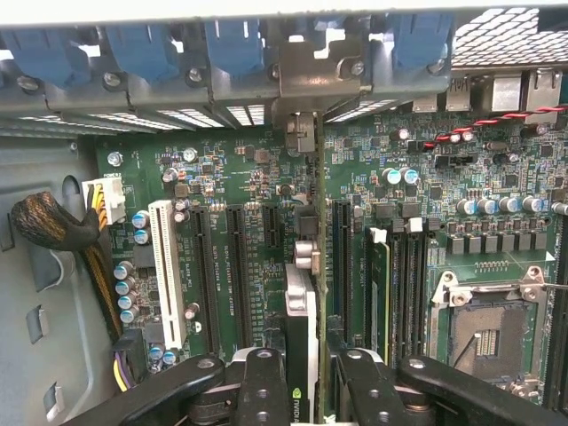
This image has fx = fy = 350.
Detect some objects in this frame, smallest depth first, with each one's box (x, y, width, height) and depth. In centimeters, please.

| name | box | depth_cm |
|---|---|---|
| black power cable | [12, 192, 110, 150] | 13.2 |
| red cable | [434, 104, 134, 38] | 17.6 |
| green computer motherboard | [97, 111, 469, 291] | 21.4 |

